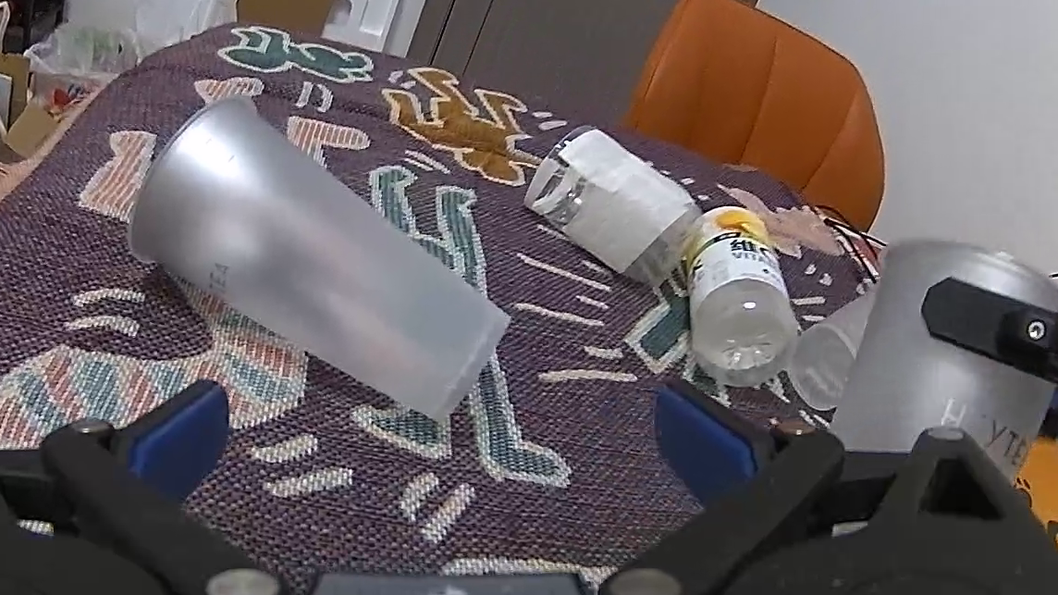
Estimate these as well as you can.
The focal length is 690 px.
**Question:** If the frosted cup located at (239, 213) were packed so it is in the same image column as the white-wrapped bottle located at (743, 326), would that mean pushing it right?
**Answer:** yes

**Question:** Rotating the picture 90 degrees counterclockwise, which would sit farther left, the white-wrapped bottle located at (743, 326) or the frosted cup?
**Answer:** the frosted cup

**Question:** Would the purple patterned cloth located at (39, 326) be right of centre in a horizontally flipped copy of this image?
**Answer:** yes

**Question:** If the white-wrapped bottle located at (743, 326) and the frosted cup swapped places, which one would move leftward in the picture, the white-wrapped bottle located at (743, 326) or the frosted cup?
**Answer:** the white-wrapped bottle

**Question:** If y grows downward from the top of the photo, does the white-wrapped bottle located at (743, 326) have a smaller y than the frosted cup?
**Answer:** no

